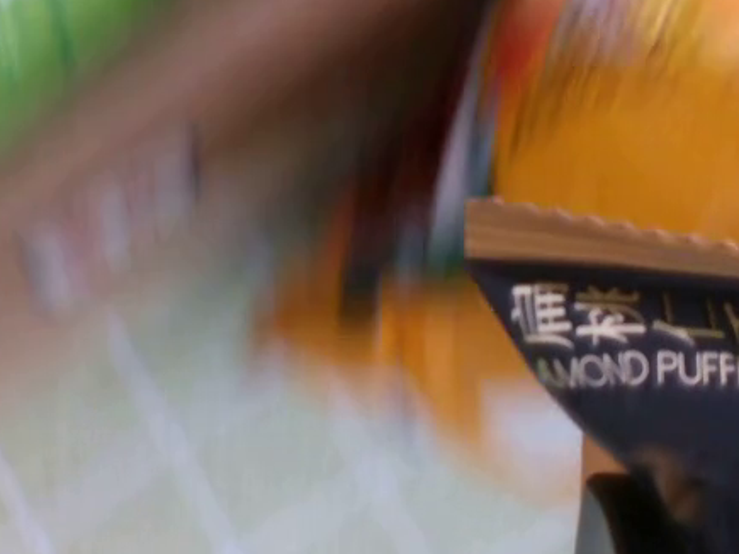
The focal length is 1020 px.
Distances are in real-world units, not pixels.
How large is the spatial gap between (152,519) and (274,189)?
0.359 feet

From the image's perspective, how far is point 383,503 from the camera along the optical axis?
1.034ft

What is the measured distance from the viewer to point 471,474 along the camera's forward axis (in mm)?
315

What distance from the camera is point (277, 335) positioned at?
31.9cm

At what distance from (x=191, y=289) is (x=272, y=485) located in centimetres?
6.6

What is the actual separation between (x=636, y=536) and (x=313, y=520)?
0.230 meters

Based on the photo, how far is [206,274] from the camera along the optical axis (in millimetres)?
319

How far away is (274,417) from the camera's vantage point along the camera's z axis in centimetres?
31.8

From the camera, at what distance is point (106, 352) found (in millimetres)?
318

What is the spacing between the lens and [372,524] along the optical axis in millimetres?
314

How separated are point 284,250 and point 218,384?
0.154 ft

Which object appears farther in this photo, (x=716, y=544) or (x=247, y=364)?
(x=247, y=364)

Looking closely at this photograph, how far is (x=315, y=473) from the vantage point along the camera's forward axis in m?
0.316

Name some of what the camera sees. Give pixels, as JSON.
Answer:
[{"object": "small dark-and-orange almond pastry packet", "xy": [702, 384]}]

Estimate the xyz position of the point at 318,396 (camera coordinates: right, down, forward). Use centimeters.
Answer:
(-1.6, 3.7, 31.8)

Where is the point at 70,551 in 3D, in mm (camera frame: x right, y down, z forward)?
(-93, 85, 314)

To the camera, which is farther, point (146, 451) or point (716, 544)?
point (146, 451)
